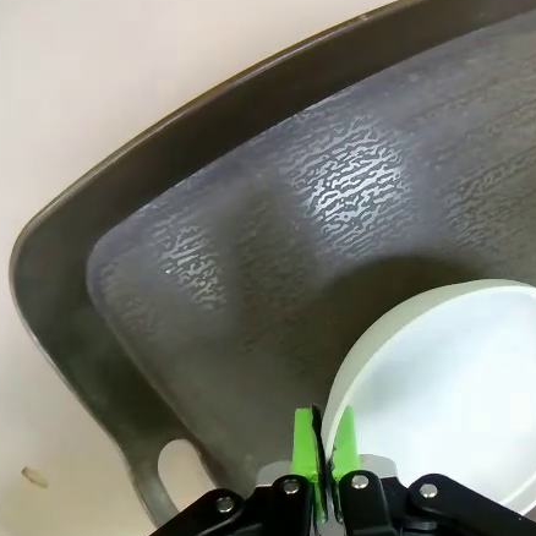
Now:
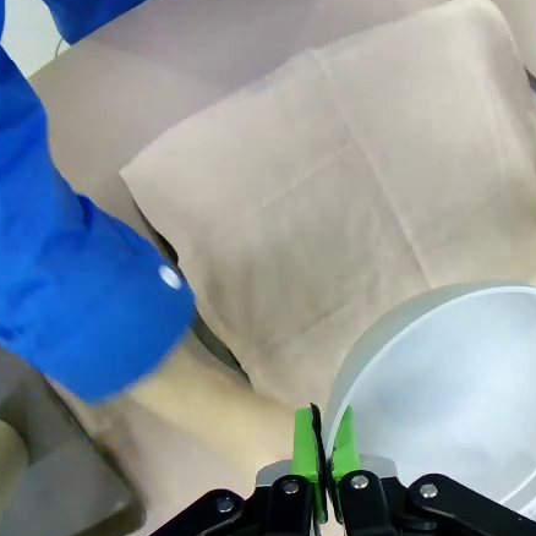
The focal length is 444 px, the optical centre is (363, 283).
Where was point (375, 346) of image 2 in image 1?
moved
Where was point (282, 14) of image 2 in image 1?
out of view
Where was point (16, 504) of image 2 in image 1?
out of view
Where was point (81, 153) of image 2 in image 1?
out of view
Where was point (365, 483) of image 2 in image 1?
on the gripper
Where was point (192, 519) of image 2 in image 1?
on the gripper
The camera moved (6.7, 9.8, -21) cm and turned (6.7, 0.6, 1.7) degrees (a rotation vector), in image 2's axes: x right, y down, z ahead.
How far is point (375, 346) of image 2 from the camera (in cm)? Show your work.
Same point in image 1: it moved, so can't triangulate
Depth by eye ≈ 12.9 cm
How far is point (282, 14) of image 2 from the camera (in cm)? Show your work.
Same point in image 1: out of view, so can't triangulate
Depth by eye ≈ 36.0 cm
